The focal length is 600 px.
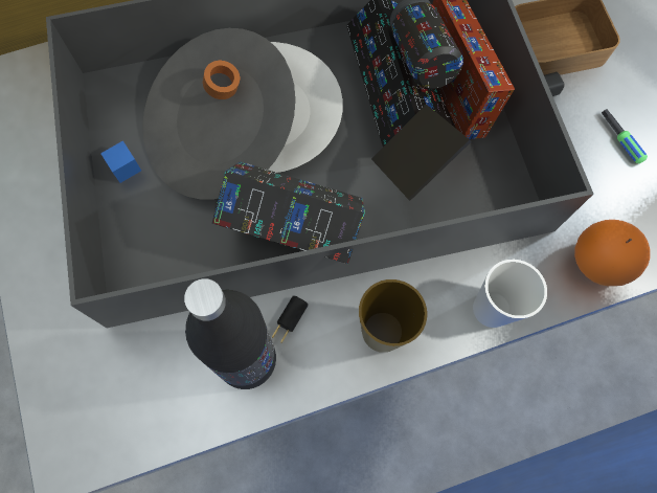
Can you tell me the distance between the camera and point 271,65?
78.3 cm

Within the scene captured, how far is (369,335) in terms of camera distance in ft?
2.148

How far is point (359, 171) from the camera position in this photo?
32.90 inches

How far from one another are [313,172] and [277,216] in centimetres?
17.4

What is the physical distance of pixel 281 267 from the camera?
690 mm

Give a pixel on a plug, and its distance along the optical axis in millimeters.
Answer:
[291,315], 752 millimeters

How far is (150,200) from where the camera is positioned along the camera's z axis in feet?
2.674

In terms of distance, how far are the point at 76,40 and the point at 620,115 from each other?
77.4 centimetres

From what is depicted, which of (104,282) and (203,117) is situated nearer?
(104,282)

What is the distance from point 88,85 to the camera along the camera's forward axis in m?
0.875

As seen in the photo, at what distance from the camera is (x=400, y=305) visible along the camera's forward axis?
72.7cm

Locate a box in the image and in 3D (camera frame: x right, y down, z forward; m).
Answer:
(288, 209), at (-0.046, -0.041, 0.676)

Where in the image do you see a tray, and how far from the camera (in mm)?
(569, 31), 919 mm

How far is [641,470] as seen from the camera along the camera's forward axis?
788 mm

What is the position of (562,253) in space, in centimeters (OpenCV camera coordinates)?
(30.5, 0.9, 80.4)

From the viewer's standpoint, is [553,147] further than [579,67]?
No

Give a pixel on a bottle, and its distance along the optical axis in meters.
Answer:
(228,334), 0.527 meters

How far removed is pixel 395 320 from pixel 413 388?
0.668 m

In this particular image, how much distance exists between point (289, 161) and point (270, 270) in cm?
19.4

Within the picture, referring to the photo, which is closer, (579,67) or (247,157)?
(247,157)

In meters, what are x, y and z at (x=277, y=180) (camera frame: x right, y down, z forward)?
(-0.060, -0.078, 0.708)
